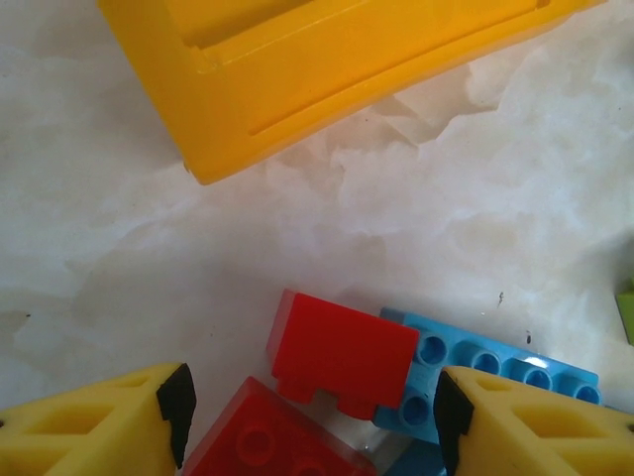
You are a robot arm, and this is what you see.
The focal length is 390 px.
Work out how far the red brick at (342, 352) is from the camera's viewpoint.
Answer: Maybe 9.1 cm.
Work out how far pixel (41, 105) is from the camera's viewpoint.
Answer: Maybe 11.4 cm.
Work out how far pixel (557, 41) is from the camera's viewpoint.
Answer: Maybe 14.4 cm.
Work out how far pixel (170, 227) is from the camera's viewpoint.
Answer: Maybe 11.7 cm.
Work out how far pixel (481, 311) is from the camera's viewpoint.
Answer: Maybe 13.0 cm.
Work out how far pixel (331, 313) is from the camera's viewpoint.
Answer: Maybe 9.1 cm.
